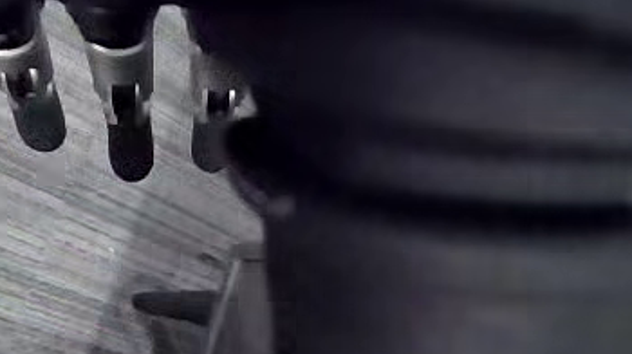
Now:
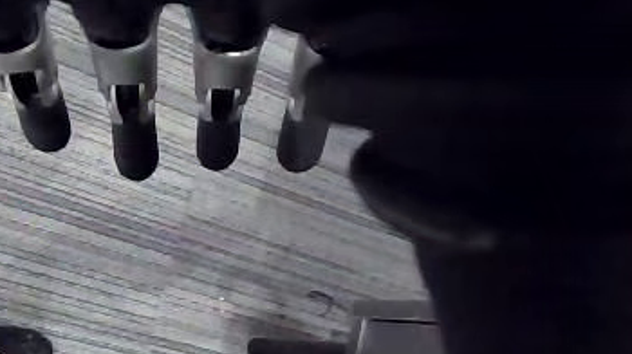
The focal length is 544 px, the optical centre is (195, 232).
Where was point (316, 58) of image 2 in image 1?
on the gripper
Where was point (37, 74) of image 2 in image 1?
on the gripper
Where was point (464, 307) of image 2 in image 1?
on the gripper
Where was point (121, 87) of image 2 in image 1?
on the gripper
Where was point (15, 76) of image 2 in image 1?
on the gripper
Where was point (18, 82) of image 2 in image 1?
on the gripper
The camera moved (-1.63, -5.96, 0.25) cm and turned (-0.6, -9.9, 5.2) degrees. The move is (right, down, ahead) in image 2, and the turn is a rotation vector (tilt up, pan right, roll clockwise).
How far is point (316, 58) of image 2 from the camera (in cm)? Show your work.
Same point in image 1: it moves with the camera, so can't triangulate
Depth: about 7.1 cm
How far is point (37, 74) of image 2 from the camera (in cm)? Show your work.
Same point in image 1: it moves with the camera, so can't triangulate
Depth: about 14.0 cm
